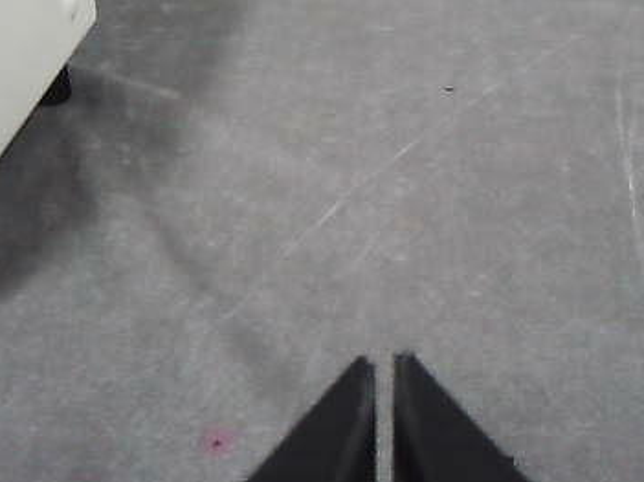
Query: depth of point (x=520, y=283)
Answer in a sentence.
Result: Seen from the camera, point (x=520, y=283) lies at a depth of 0.311 m.
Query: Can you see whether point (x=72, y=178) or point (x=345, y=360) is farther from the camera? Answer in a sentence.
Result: In this photo, of point (x=72, y=178) and point (x=345, y=360), the more distant one is point (x=72, y=178).
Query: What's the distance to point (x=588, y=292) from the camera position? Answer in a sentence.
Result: Seen from the camera, point (x=588, y=292) lies at a depth of 0.308 m.
